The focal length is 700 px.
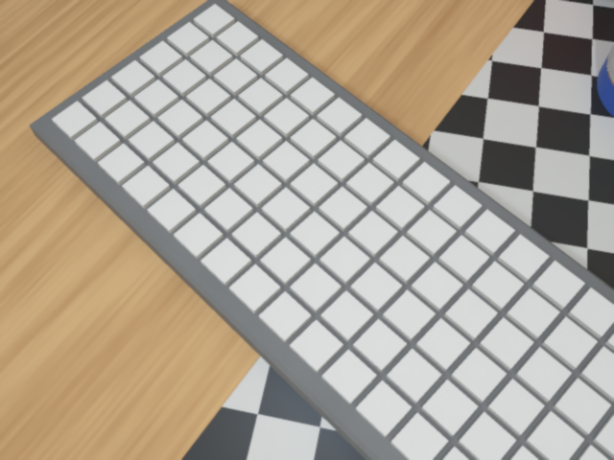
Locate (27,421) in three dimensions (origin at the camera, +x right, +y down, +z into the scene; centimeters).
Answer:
(-12.0, 8.2, 29.8)

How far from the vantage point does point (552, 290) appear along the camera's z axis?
306 mm

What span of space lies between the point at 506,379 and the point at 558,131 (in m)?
0.146

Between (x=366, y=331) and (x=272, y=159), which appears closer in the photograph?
(x=366, y=331)

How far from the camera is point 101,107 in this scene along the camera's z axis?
0.356 metres

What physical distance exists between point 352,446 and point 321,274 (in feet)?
0.243

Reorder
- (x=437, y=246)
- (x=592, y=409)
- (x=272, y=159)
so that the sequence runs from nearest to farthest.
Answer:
(x=592, y=409) < (x=437, y=246) < (x=272, y=159)

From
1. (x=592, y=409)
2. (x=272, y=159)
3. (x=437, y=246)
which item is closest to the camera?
(x=592, y=409)

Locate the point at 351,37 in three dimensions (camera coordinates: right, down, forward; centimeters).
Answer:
(2.6, -11.0, 39.9)

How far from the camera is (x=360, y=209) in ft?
1.069

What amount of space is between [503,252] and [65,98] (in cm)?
24.4

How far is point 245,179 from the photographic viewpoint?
1.097ft

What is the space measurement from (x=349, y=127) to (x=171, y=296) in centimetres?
12.1

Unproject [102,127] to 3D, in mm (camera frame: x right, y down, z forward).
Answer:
(-103, -51, 350)

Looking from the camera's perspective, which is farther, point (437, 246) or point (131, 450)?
point (437, 246)

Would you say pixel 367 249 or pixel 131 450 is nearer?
pixel 131 450

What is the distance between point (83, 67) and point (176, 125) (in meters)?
0.081

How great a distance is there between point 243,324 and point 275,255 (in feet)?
0.114

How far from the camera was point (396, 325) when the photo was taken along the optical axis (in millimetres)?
299

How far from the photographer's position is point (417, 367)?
29.0 centimetres

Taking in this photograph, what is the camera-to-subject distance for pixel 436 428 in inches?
11.06

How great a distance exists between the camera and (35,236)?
1.117ft

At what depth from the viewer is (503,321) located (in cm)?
29.9
